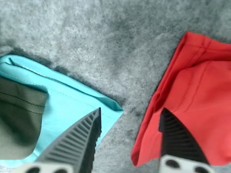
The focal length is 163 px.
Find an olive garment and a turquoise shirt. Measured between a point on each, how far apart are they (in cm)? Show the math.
Olive garment: at (18, 115), depth: about 13.1 cm
Turquoise shirt: at (72, 104), depth: about 15.0 cm
Gap in the image plane: about 3.9 cm
Depth gap = 15.0 - 13.1 = 1.9 cm
Distance = sqrt(gap in the image plane^2 + depth gap^2) = sqrt(3.9^2 + 1.9^2) = 4.3 cm
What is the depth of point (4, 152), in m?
0.126
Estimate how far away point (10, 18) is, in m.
0.112
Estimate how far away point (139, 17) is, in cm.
11.6
